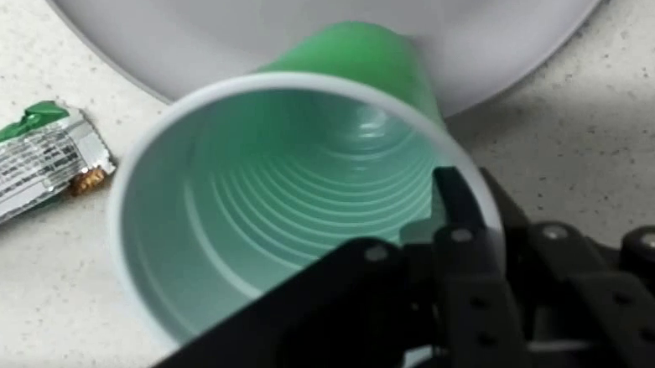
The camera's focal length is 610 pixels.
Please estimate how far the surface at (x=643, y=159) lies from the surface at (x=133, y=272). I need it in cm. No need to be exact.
24 centimetres.
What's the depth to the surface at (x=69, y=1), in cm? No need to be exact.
26 centimetres.
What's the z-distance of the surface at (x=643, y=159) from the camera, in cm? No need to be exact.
28 centimetres.
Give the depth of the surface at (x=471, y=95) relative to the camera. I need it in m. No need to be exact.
0.26 metres.
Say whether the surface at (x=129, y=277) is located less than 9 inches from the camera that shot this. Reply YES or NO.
YES.
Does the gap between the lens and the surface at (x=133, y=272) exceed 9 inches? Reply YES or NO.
NO.
